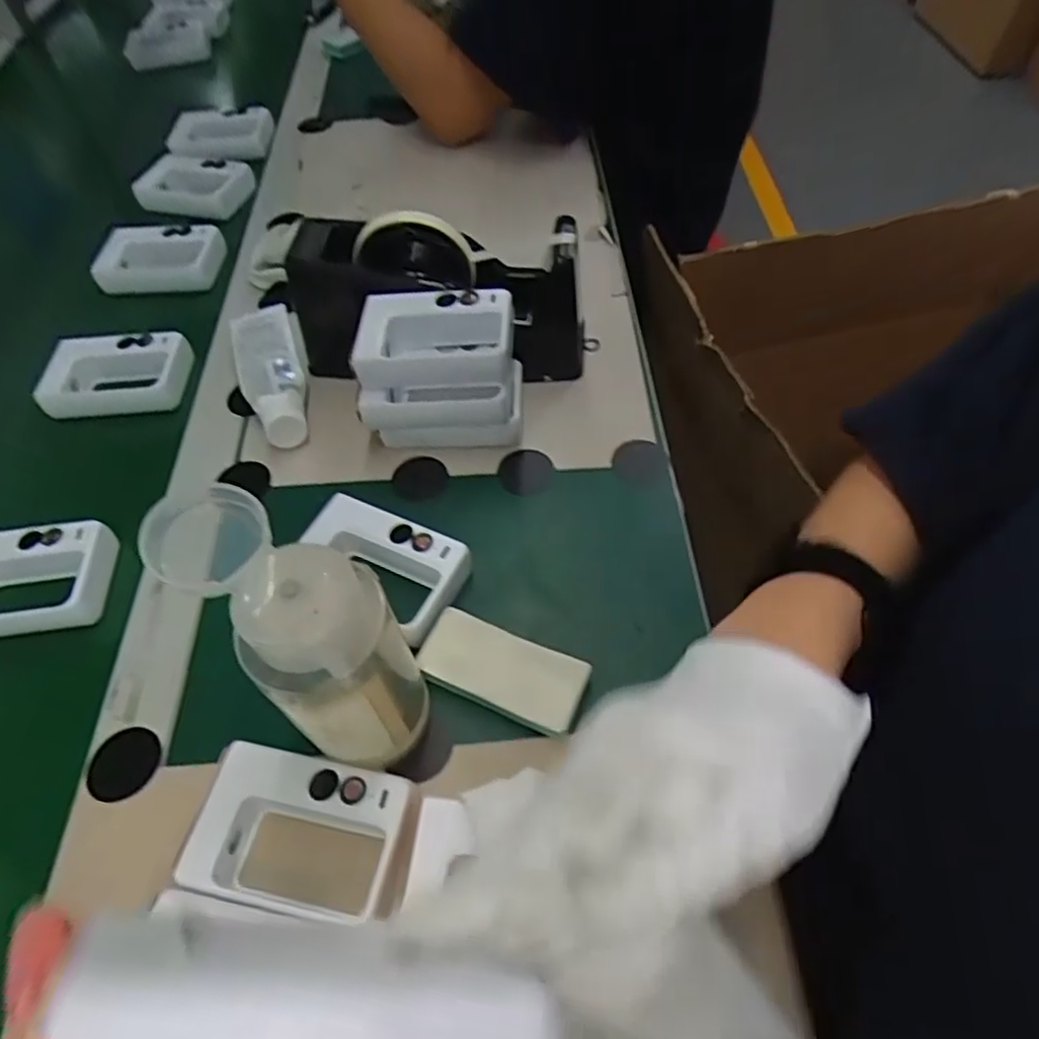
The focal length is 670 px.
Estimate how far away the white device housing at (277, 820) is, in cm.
31.8
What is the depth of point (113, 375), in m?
0.503
